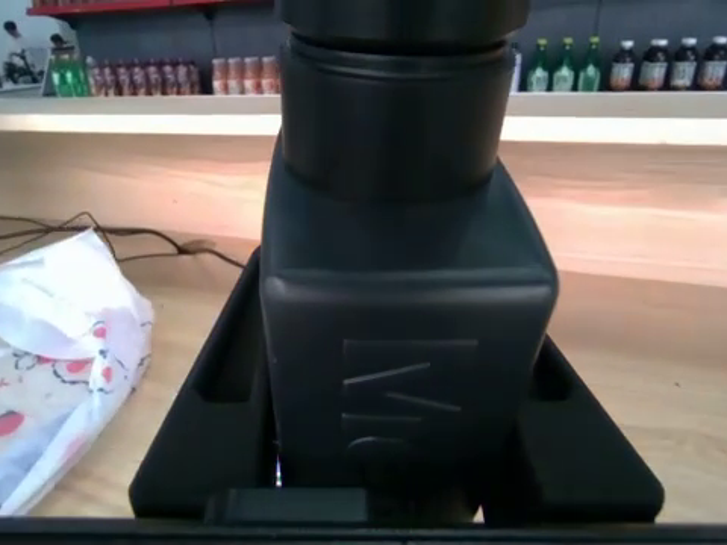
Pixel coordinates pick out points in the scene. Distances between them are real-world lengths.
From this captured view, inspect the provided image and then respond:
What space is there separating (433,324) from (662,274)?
1.732 ft

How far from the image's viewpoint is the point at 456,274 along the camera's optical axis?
61 millimetres

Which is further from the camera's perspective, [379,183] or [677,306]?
[677,306]

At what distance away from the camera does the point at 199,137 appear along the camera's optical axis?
1.906 ft

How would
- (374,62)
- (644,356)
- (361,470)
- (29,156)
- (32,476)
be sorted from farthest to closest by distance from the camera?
(29,156), (644,356), (32,476), (361,470), (374,62)

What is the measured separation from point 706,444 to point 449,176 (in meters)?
0.349

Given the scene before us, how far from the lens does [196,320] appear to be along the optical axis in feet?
1.521

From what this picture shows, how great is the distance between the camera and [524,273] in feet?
0.201

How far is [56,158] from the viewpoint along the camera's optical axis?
650mm

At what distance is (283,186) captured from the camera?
7.3 cm

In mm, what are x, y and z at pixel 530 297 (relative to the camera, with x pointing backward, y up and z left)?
(-61, -3, -20)

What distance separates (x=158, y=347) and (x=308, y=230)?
0.410 m

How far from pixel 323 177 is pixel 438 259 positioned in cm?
2.0

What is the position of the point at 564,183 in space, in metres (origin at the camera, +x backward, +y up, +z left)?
(-0.495, 0.087, -0.196)

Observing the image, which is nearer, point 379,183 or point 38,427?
point 379,183

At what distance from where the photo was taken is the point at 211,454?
7.0 centimetres

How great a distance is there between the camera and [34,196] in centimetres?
69.7

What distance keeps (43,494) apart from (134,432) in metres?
0.077

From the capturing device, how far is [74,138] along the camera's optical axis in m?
0.629

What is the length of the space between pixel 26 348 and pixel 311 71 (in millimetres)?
446

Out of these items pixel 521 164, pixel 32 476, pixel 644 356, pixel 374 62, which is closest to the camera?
pixel 374 62

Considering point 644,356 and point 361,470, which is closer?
point 361,470

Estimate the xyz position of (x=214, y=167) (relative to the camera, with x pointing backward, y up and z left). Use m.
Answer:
(-0.595, 0.129, 0.183)
